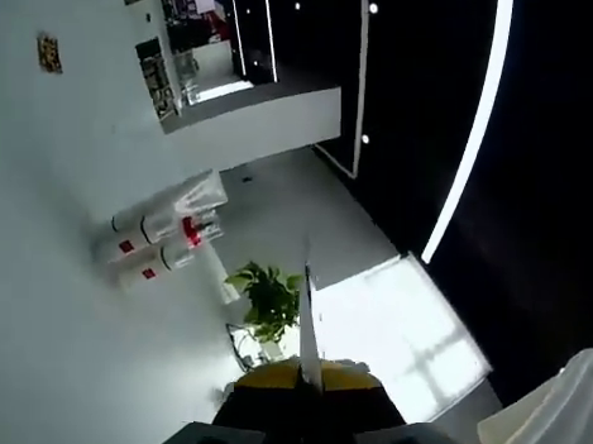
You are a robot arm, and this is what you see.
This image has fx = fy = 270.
### the depth at the skincare bottles at (156, 238)?
a) 5.7 in
b) 3.0 in
c) 11.0 in
d) 1.5 in
c

### the depth at the potted plant at (266, 297)?
a) 14.1 in
b) 43.0 in
c) 29.6 in
d) 20.4 in
b

### the depth at the spot at pixel (130, 77)?
a) 41.6 in
b) 7.9 in
c) 13.8 in
d) 23.9 in
d

### the depth at the spot at pixel (220, 309)?
a) 22.8 in
b) 39.4 in
b

